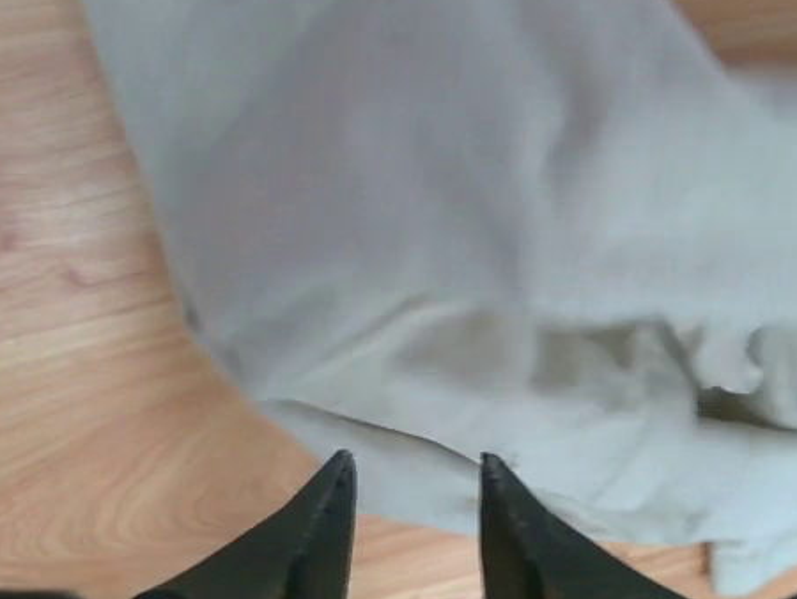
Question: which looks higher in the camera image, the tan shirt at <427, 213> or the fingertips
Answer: the tan shirt at <427, 213>

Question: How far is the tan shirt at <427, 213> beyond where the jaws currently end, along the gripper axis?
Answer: 8.0 cm

